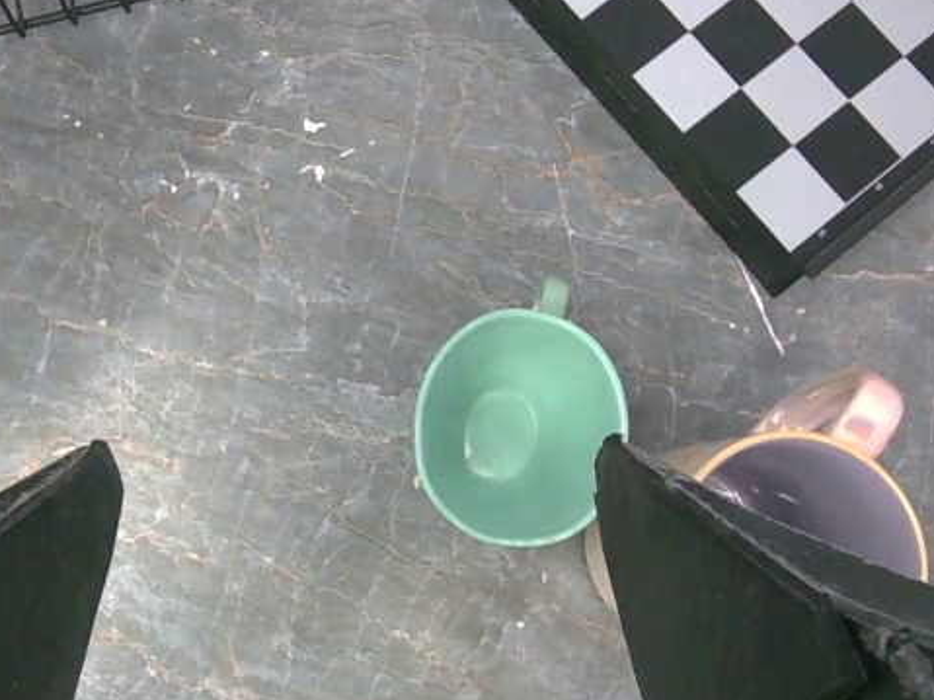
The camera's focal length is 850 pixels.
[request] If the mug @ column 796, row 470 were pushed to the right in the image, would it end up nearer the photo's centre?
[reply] no
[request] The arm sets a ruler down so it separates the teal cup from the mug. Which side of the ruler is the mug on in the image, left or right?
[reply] right
